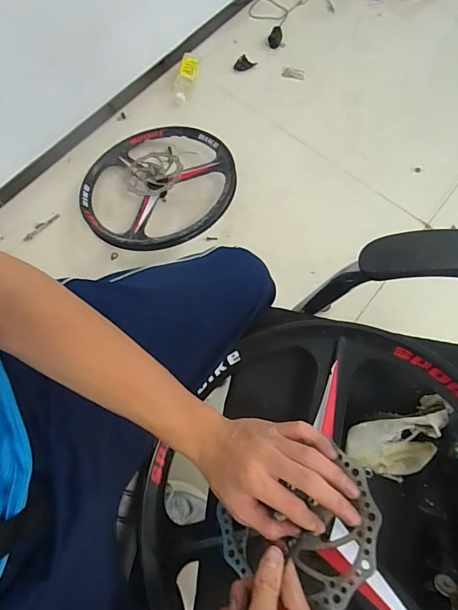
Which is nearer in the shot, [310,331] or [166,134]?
[310,331]

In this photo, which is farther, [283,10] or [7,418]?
[283,10]

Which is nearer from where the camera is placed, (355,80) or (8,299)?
(8,299)

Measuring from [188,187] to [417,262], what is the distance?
928mm

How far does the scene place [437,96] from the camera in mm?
1282

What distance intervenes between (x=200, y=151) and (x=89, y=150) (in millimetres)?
331

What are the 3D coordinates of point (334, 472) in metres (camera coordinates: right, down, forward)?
(0.090, 0.142, 0.346)

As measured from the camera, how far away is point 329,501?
333 mm

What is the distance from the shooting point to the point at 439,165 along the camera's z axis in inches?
46.24

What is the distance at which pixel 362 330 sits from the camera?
461 millimetres

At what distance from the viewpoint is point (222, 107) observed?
126.0cm

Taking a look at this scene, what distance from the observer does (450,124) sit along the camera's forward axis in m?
1.220

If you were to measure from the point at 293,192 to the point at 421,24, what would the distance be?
0.878m

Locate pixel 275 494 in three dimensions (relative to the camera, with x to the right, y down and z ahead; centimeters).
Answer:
(4.0, 16.1, 34.3)

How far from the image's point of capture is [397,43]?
139.9cm

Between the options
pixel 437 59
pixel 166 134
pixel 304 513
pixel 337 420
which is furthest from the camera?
pixel 437 59

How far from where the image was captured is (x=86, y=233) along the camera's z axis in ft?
3.578

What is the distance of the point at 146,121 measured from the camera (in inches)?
48.64

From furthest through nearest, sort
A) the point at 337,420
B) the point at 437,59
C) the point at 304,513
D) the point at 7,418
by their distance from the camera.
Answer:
the point at 437,59 → the point at 337,420 → the point at 7,418 → the point at 304,513

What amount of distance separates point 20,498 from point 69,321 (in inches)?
7.80

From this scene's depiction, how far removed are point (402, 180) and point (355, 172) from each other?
136 mm

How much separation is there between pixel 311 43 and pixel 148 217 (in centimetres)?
90.7

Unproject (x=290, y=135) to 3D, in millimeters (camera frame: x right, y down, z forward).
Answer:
(185, -513, 1227)
